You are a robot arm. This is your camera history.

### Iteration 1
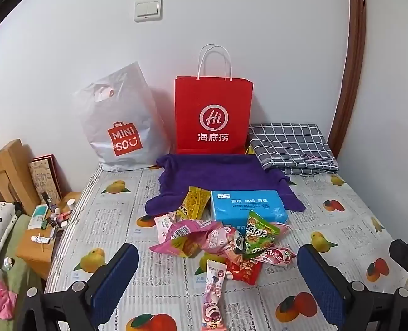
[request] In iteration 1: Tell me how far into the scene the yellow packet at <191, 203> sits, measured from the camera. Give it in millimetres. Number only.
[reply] 383

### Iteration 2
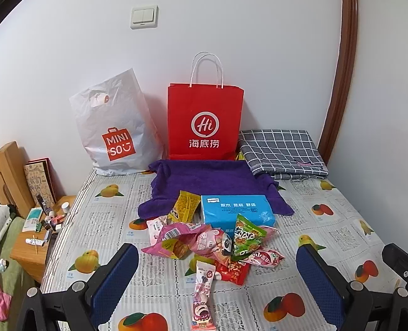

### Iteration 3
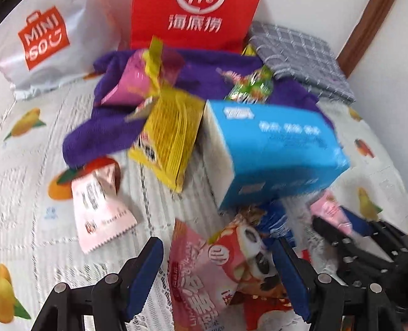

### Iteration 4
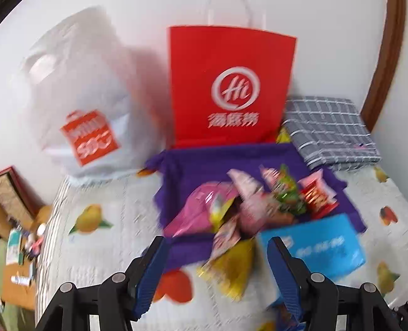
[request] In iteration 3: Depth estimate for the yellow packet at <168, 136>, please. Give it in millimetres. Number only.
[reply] 145
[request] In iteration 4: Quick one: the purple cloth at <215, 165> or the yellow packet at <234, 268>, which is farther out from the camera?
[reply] purple cloth
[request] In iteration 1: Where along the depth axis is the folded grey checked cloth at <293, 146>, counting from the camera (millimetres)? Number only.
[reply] 651
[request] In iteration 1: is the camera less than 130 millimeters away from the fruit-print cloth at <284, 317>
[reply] No
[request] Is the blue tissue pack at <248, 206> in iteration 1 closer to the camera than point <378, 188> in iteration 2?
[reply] Yes
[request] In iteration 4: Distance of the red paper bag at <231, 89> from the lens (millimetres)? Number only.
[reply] 320
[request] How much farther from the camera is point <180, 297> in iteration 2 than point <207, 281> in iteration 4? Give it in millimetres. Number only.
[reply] 46
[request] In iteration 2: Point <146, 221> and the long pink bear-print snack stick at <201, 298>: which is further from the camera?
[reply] point <146, 221>
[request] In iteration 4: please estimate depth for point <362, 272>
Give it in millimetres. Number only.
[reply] 197
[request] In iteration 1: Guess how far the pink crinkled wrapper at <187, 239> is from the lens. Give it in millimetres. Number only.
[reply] 306
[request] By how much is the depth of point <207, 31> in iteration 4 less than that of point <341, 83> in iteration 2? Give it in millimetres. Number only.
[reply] 372
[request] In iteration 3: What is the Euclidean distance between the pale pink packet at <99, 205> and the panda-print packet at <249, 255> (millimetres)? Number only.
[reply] 118
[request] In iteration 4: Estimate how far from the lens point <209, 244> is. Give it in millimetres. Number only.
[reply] 225
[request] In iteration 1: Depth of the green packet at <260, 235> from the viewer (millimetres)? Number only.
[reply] 309
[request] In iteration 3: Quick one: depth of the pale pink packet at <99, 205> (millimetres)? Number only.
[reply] 136
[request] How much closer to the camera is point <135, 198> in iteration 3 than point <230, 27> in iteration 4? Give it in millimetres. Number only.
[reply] 81
